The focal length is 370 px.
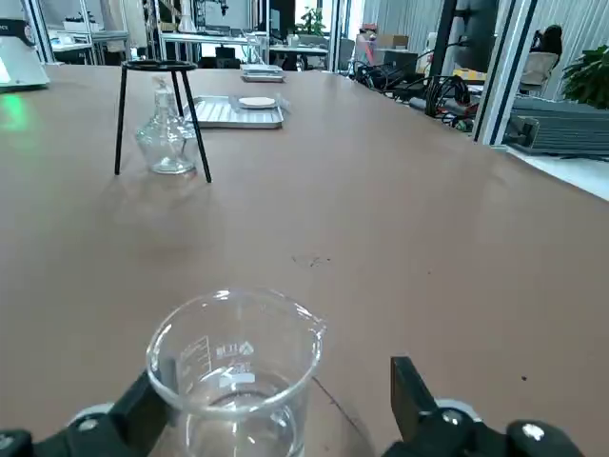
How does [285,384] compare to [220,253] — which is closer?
[285,384]

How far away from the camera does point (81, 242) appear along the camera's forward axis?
309 mm

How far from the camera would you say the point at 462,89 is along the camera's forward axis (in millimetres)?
949

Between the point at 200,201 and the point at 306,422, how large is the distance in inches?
10.77

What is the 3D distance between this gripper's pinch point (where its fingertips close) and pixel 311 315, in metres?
0.084

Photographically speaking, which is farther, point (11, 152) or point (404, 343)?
point (11, 152)

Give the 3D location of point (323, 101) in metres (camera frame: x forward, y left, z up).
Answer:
(0.987, -0.046, 0.345)

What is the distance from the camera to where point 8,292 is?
24.8 centimetres

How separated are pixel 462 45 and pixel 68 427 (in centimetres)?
146.3

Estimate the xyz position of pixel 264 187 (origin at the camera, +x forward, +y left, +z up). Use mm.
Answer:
(439, 50, 51)

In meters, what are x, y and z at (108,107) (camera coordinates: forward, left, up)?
(0.780, 0.420, 0.262)

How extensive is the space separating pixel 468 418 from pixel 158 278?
9.16 inches

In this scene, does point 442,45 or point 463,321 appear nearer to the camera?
point 463,321

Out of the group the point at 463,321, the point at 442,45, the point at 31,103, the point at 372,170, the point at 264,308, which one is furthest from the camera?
the point at 442,45

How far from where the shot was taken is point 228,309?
15.1 cm

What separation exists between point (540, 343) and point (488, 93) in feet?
1.701

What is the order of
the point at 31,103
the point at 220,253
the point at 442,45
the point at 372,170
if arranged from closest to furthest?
the point at 220,253, the point at 372,170, the point at 31,103, the point at 442,45

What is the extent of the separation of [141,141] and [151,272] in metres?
0.229

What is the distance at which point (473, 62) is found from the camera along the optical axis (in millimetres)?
1163

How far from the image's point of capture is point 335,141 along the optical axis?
0.633 metres

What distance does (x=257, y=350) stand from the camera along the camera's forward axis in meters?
0.160

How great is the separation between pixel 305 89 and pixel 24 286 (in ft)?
3.376

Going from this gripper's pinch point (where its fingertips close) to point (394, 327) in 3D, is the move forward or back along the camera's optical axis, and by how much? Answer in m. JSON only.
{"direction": "forward", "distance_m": 0.085}

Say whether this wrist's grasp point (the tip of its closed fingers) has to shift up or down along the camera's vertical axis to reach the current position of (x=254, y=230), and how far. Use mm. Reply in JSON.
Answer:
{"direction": "up", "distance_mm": 54}

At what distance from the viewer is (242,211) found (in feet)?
1.235

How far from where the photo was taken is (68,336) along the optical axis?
8.56 inches

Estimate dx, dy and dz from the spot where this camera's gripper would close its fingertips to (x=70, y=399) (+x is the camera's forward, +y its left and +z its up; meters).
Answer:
(0.026, 0.108, -0.030)
